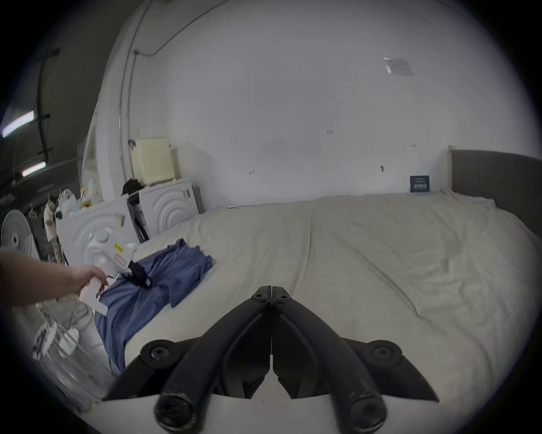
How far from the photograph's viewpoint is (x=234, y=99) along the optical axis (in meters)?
1.10

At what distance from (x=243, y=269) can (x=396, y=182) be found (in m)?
1.13

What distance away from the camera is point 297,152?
1.08m

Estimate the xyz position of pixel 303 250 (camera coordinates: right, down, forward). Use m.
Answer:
(0.096, 0.096, 0.455)

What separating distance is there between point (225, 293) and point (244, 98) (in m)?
1.37

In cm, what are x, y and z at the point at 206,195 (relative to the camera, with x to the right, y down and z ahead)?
(-64.5, -21.5, 152.7)

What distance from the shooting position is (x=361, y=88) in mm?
756

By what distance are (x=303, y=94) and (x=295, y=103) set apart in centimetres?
9.6

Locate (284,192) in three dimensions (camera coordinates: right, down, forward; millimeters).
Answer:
(106, -190, 1219)

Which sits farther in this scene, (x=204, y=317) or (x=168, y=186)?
(x=168, y=186)

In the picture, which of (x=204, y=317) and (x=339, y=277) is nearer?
(x=204, y=317)

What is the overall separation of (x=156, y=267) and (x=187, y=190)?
1.00m

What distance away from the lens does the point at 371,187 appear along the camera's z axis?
96.7 centimetres

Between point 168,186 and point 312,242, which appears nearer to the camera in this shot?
point 312,242

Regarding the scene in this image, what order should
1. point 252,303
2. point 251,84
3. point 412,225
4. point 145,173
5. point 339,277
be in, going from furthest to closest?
point 145,173 > point 251,84 > point 412,225 > point 339,277 > point 252,303

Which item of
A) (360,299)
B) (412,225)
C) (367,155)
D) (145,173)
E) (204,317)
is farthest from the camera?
(145,173)

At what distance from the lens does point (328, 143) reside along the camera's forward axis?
0.99 meters

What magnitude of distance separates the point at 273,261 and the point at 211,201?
1.28 m

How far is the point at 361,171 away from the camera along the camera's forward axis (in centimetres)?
96.1

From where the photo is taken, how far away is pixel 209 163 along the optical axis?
54.88 inches

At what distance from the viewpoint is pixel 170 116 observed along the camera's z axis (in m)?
1.40

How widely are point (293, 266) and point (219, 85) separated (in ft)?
5.22

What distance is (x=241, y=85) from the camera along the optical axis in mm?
1035
